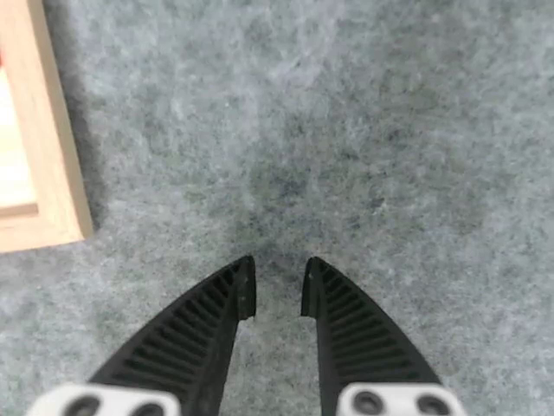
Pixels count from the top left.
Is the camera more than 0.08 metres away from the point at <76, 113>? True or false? true
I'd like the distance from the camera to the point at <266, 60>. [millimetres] 116 millimetres
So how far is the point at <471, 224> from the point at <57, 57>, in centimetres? 13.7 centimetres
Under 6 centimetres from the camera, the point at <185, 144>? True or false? false
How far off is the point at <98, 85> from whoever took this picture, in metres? 0.115 metres
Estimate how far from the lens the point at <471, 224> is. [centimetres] 12.8 centimetres
